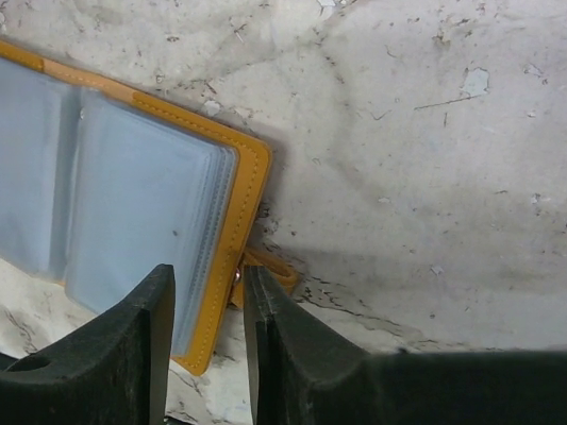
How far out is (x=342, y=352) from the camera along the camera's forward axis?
0.079 metres

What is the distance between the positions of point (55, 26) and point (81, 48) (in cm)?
1.4

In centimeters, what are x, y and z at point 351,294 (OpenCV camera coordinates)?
(2.4, 2.9, 16.8)

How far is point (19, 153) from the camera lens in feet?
0.601

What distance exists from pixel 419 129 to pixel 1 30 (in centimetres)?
16.9

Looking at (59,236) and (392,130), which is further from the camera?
(59,236)

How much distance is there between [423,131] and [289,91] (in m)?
0.043

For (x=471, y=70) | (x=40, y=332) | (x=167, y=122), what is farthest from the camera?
(x=40, y=332)

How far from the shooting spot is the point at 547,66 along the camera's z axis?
0.421 feet

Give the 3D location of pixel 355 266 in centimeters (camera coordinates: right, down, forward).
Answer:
(2.5, 1.9, 16.4)

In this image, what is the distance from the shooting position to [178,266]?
6.65 inches

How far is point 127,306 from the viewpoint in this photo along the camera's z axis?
101 mm

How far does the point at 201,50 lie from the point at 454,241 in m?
0.104

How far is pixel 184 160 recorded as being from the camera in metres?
0.154

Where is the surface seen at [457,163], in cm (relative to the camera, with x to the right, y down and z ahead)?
(5.1, -1.5, 14.3)

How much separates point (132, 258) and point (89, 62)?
0.256 feet

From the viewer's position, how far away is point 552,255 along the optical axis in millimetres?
143

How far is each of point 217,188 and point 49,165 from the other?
3.09 inches

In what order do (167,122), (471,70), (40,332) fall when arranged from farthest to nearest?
1. (40,332)
2. (167,122)
3. (471,70)

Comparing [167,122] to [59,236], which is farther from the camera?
[59,236]

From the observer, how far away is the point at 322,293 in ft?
0.563

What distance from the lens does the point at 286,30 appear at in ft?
0.476
